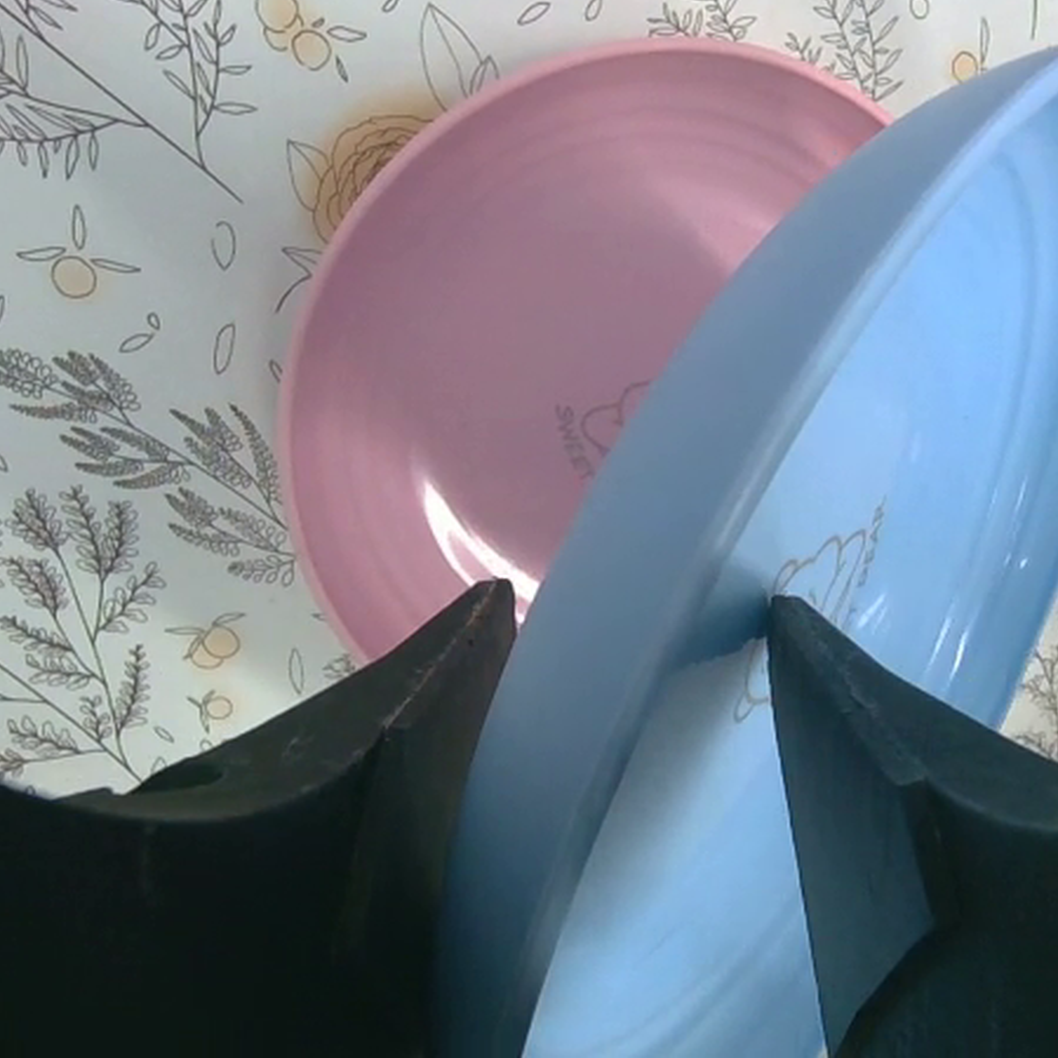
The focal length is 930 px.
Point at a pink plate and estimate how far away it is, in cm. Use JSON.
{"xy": [509, 288], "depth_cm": 23.9}
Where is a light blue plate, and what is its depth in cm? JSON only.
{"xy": [873, 436], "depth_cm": 16.2}
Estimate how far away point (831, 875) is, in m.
0.104
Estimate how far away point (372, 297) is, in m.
0.231
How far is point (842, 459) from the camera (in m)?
0.154
